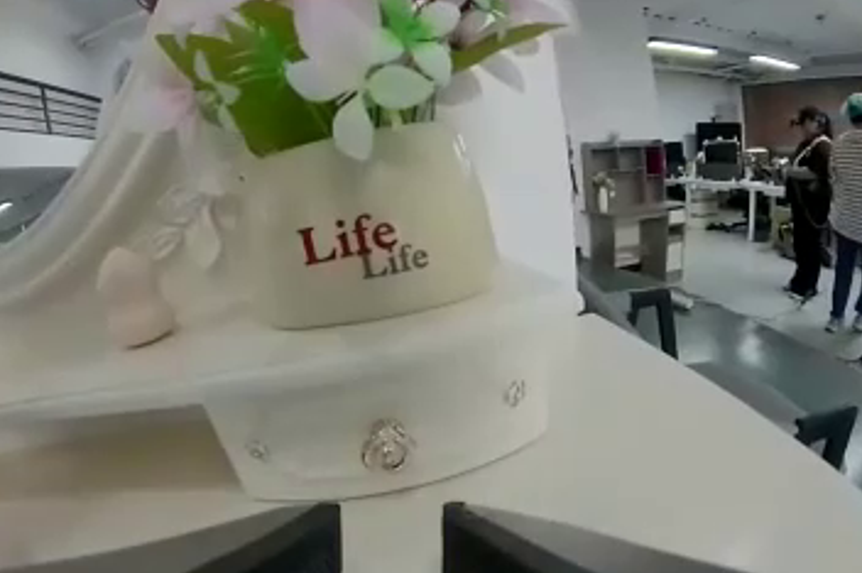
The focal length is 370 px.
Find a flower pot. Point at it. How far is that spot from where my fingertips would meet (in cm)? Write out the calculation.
Where the fingertips would meet: at (367, 500), depth ≈ 10.7 cm
Flower pot: at (385, 236), depth ≈ 14.1 cm
Forward = object depth − fingertip depth = 14.1 − 10.7 = 3.4 cm
Right of the fingertips ≈ 0.5 cm
Down from the fingertips ≈ -8.8 cm
Distance = √(forward² + right² + down²) = √(3.4² + 0.5² + (-8.8)²) = 9.4 cm
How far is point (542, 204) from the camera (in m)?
0.295
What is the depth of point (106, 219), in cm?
21.6
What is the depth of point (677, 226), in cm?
302.9
